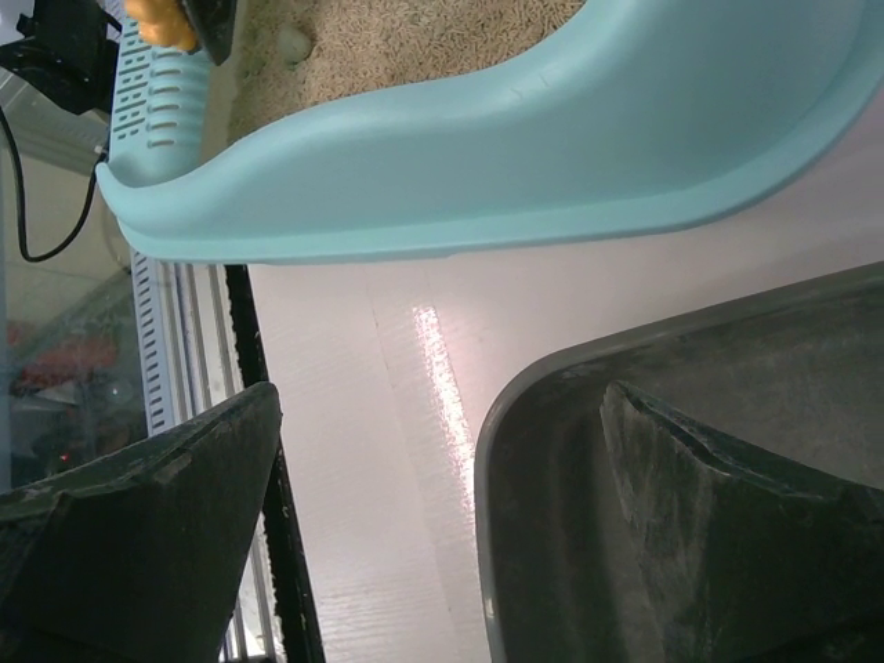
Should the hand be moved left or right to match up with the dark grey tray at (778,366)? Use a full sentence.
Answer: In this image, the dark grey tray sits on the gripper's right.
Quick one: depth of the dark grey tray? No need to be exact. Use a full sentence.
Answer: The dark grey tray has a depth from the camera of 10 in.
